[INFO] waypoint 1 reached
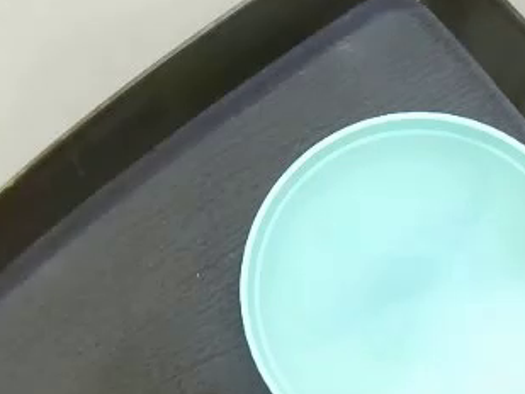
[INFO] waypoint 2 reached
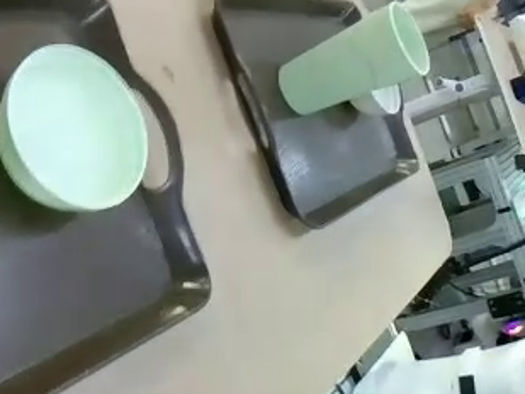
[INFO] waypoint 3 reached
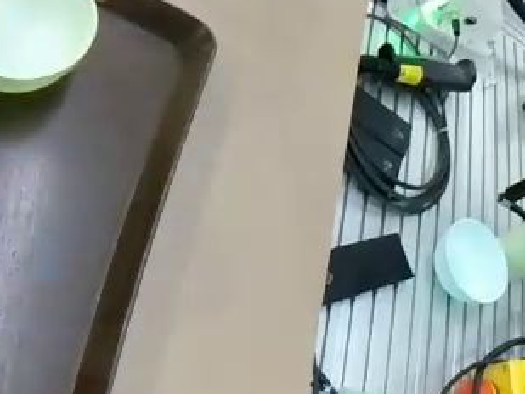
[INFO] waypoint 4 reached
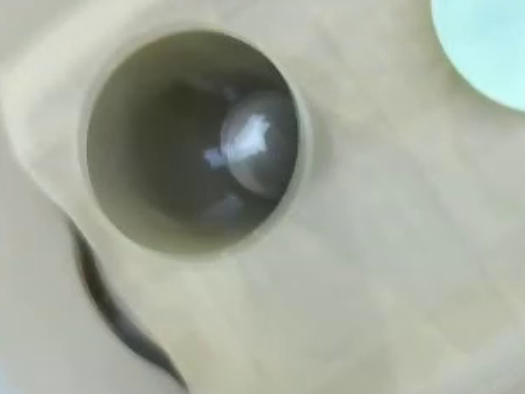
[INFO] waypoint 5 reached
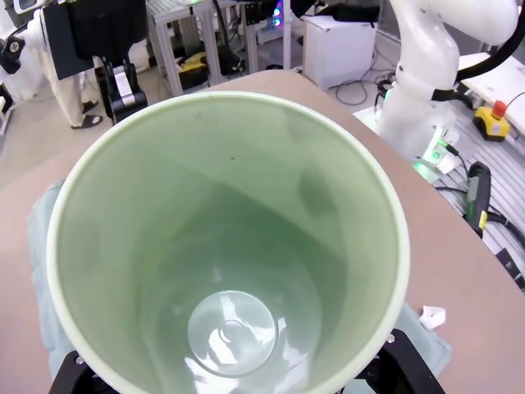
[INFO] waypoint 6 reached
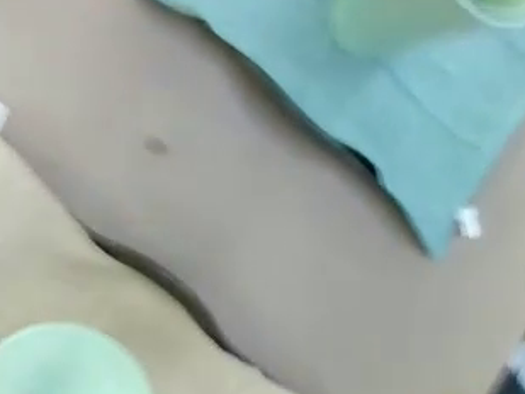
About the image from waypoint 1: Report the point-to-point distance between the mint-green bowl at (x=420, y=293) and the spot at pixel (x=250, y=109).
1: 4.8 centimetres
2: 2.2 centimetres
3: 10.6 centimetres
3: 10.6 centimetres
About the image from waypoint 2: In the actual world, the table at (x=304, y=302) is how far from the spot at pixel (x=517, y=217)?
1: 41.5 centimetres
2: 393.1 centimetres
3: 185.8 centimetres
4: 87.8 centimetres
3: 185.8 centimetres
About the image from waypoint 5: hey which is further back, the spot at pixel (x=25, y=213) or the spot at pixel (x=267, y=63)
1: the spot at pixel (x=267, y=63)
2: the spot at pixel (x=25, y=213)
1: the spot at pixel (x=267, y=63)
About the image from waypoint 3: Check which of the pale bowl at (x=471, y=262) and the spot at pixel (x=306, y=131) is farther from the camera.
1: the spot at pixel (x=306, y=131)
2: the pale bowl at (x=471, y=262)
2: the pale bowl at (x=471, y=262)
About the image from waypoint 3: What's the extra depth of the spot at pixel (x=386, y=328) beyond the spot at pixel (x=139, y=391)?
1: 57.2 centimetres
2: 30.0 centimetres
2: 30.0 centimetres
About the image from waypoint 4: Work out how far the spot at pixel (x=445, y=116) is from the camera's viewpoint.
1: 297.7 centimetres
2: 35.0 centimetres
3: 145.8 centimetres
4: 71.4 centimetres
2: 35.0 centimetres
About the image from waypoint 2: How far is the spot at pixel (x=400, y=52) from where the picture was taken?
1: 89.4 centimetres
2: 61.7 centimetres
2: 61.7 centimetres
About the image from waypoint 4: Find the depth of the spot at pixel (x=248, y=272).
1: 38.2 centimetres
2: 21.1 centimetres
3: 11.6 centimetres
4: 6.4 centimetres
1: 38.2 centimetres
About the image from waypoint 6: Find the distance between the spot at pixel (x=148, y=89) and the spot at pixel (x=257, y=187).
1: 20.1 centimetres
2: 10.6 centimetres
2: 10.6 centimetres
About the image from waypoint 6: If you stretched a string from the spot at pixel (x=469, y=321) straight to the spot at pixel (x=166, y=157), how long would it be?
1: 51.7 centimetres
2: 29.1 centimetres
2: 29.1 centimetres
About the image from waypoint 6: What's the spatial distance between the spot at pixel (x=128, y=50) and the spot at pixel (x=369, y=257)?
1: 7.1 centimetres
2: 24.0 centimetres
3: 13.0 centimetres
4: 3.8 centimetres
2: 24.0 centimetres
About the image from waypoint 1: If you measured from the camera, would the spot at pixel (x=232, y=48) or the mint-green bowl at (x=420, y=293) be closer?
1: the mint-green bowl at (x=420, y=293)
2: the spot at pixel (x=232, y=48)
1: the mint-green bowl at (x=420, y=293)
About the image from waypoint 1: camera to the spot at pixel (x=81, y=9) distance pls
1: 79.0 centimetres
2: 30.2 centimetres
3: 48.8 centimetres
2: 30.2 centimetres
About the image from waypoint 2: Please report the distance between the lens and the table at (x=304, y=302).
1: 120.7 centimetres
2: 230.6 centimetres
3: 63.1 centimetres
3: 63.1 centimetres
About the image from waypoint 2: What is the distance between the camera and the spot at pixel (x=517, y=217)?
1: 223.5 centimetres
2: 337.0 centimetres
1: 223.5 centimetres
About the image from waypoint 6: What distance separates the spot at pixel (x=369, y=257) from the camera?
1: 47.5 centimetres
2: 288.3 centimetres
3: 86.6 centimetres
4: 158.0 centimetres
1: 47.5 centimetres
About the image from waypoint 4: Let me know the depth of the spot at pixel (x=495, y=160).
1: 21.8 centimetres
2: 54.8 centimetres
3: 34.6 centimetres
3: 34.6 centimetres
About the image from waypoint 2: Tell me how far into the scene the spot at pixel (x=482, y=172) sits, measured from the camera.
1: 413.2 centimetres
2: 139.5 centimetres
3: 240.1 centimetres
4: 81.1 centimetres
3: 240.1 centimetres
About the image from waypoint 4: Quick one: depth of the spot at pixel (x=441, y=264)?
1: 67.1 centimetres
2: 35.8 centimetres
2: 35.8 centimetres
